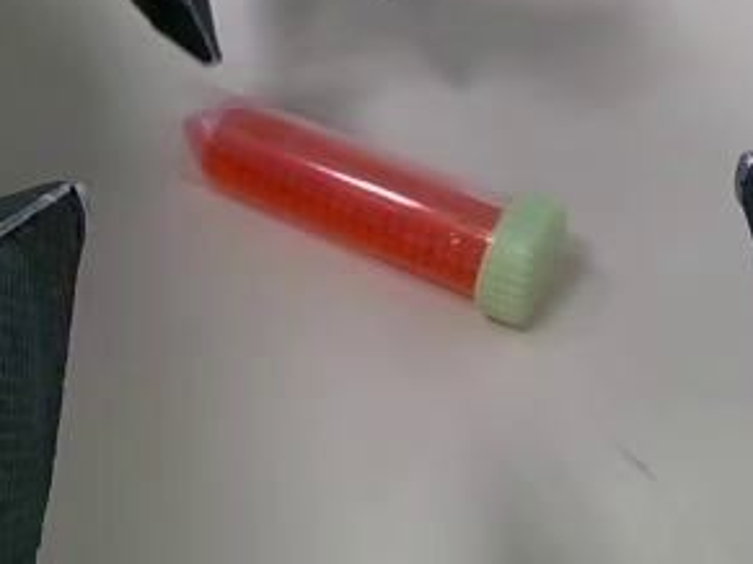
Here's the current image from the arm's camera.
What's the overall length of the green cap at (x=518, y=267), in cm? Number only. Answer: 3.3
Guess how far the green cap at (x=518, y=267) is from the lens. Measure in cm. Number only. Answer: 24.9
